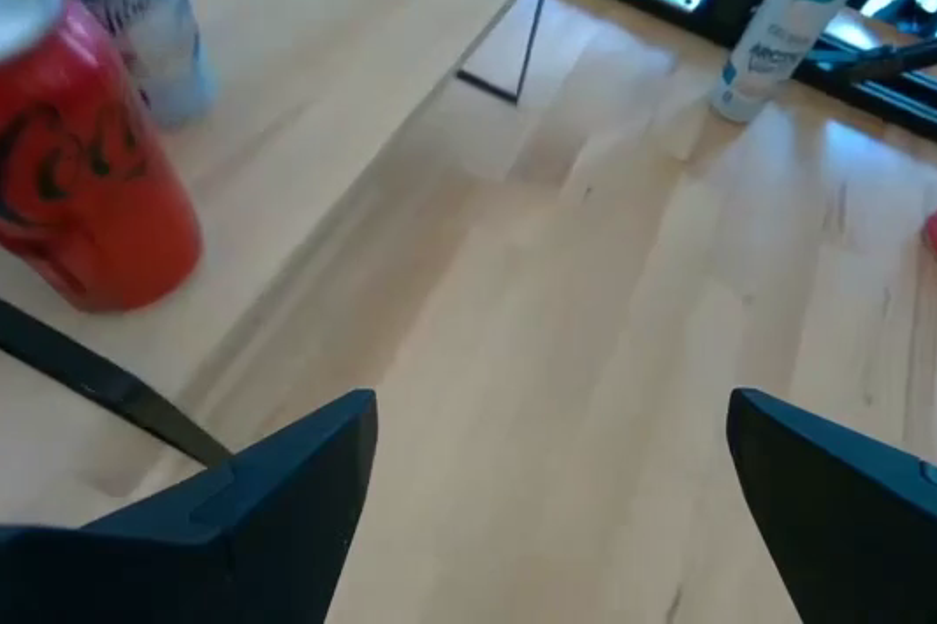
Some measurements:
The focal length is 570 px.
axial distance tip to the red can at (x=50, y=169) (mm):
73
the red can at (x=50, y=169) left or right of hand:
left
